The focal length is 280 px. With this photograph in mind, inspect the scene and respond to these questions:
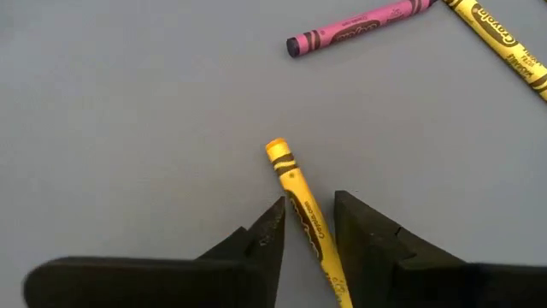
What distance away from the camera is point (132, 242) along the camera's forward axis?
0.332 ft

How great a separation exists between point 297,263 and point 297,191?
0.028 m

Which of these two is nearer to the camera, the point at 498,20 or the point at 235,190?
the point at 235,190

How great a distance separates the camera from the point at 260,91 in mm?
123

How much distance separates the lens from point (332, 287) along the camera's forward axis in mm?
103

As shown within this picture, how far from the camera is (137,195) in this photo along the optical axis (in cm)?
10.6

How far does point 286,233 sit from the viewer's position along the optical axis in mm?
108

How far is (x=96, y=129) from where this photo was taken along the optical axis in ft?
0.364

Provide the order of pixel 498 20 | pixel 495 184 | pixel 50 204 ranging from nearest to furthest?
pixel 50 204, pixel 495 184, pixel 498 20

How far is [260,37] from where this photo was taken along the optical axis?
0.131 m

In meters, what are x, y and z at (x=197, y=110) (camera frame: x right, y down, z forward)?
(-0.034, -0.020, 0.118)

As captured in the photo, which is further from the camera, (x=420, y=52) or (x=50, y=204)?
(x=420, y=52)

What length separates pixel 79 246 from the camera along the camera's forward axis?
9.9 cm

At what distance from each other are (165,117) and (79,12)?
0.066m

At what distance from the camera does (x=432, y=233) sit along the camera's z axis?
0.114 m

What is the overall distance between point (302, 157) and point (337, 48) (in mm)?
59

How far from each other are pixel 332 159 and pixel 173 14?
100 millimetres

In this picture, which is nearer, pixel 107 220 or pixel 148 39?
pixel 107 220

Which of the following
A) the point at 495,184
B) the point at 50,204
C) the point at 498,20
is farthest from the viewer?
the point at 498,20

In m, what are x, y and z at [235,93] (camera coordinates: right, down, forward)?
(-0.018, -0.028, 0.122)

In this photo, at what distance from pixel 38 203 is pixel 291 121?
0.102 metres

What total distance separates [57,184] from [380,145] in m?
0.131

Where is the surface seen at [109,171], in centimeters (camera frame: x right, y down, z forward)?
(-6.5, 0.6, 10.7)
